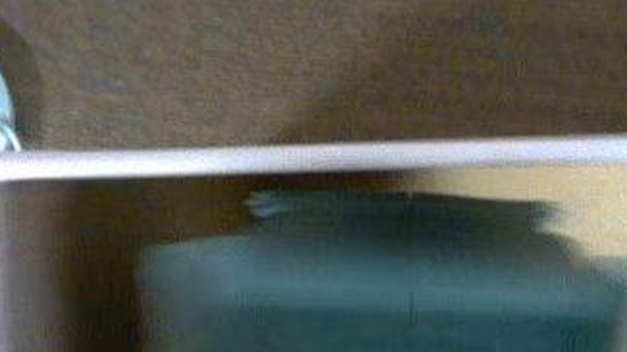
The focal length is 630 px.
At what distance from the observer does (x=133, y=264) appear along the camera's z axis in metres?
0.183

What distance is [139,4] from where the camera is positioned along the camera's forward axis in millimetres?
181

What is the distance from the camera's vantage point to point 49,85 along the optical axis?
18.7 cm

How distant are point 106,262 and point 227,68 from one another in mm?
65

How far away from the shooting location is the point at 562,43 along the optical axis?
15.8cm

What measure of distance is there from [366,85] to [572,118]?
5.5cm

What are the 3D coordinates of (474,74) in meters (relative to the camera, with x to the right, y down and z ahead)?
(0.043, -0.027, 0.164)

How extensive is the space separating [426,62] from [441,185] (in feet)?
0.109

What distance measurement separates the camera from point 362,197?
0.554 feet

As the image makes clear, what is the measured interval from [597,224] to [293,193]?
3.22 inches

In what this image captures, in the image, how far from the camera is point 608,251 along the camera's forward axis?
156mm

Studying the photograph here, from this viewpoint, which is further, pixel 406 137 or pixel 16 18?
pixel 16 18

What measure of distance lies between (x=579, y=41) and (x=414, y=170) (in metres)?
0.055

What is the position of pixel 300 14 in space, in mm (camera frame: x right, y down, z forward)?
(-3, -43, 173)

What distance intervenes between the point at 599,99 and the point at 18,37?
0.527 feet

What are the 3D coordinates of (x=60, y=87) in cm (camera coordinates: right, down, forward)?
(-7.0, -2.4, 18.6)

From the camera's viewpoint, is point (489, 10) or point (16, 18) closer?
point (489, 10)

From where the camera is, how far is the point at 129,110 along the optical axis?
0.599ft

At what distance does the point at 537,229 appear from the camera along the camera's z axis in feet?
0.522

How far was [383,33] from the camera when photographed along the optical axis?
0.552 feet
